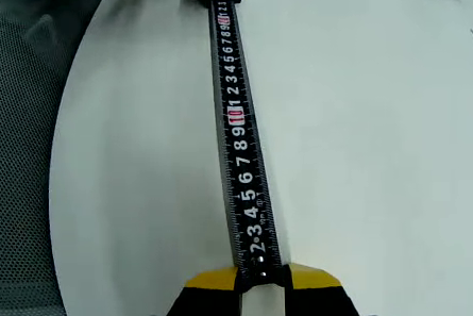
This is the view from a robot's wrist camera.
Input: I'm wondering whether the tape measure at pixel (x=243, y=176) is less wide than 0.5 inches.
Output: No
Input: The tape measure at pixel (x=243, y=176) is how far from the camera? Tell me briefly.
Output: The camera is 5.0 inches from the tape measure at pixel (x=243, y=176).
